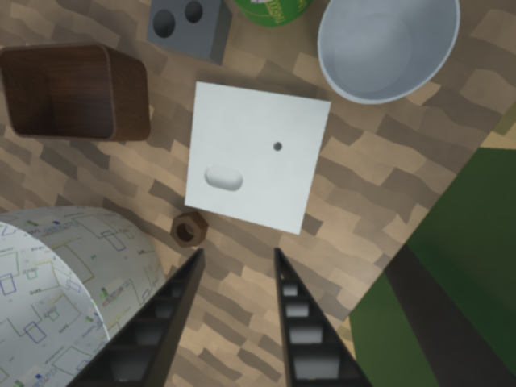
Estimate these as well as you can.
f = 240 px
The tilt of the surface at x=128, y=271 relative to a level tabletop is 82 degrees.
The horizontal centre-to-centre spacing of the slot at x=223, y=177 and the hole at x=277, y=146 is 2.7 in.
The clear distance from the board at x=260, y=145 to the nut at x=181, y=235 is 0.4 in.
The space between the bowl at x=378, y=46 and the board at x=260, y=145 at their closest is 0.4 in.
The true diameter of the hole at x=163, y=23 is 1.0 in.
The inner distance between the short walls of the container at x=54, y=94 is 5.5 in.
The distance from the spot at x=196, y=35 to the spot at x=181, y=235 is 8.5 in.
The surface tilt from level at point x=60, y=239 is 89 degrees.
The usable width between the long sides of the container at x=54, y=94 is 3.4 in.
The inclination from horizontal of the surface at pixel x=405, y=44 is 0 degrees.
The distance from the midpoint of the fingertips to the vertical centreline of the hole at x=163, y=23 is 7.8 in.
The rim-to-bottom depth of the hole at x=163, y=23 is 0.9 in.
